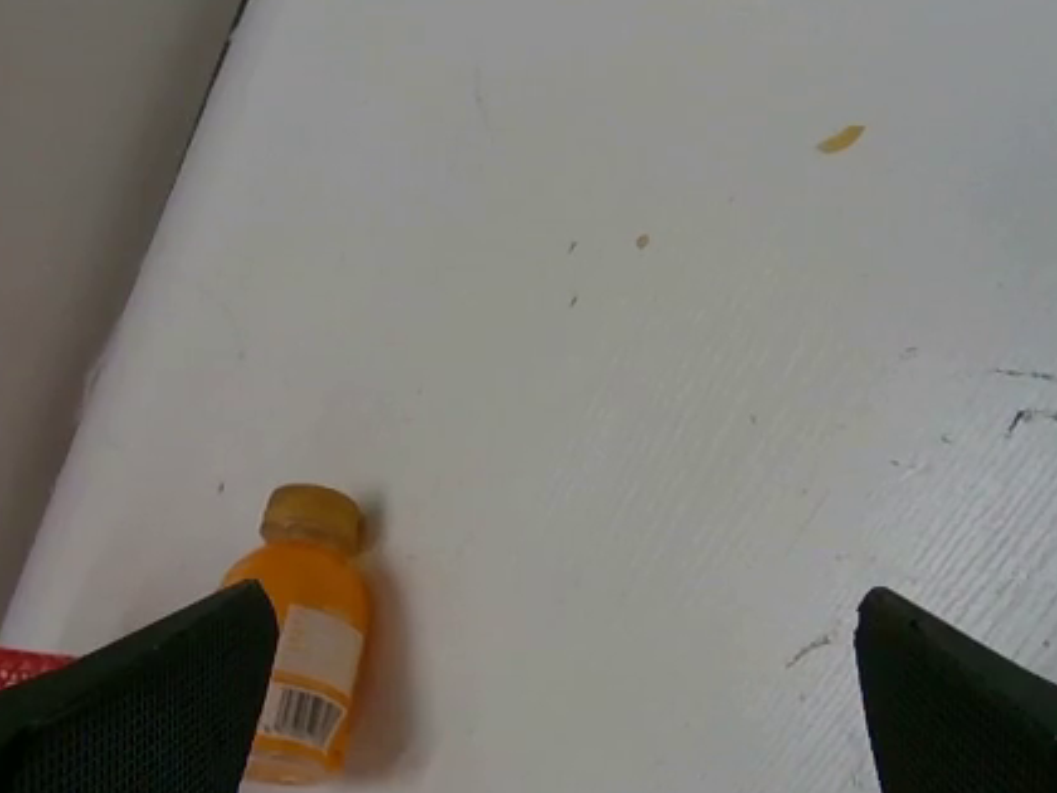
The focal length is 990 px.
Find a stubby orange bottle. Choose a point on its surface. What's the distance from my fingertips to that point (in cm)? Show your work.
Where the fingertips would meet: at (565, 613), depth ≈ 14.9 cm
Stubby orange bottle: at (308, 575), depth ≈ 39.0 cm
Forward = object depth − fingertip depth = 39.0 − 14.9 = 24.1 cm
Right of the fingertips ≈ -11.2 cm
Down from the fingertips ≈ 1.2 cm
Straight-line distance = √(forward² + right² + down²) = √(24.1² + (-11.2)² + 1.2²) = 26.6 cm
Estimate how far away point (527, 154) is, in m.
0.398
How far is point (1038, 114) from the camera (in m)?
0.257
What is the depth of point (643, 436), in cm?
33.3
